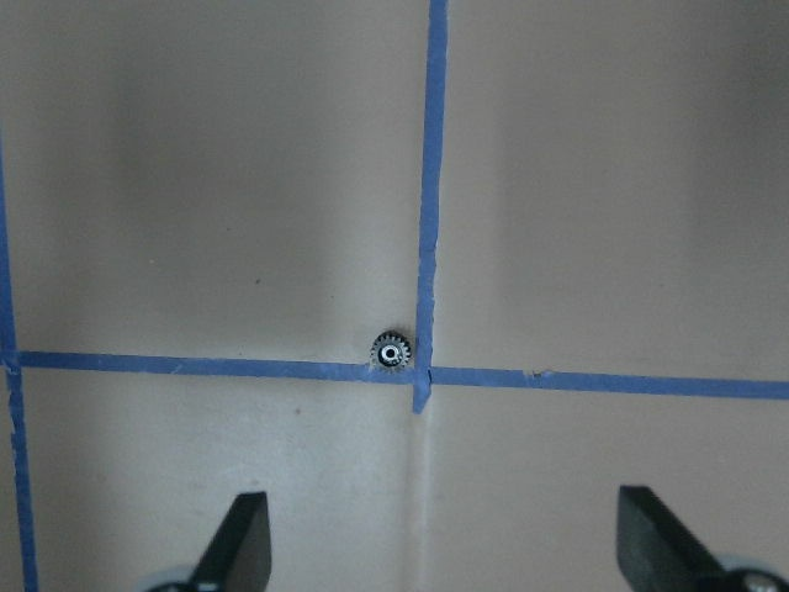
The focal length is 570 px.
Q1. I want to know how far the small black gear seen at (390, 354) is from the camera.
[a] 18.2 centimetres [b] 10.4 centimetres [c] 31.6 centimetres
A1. c

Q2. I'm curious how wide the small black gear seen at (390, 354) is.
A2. 2.2 centimetres

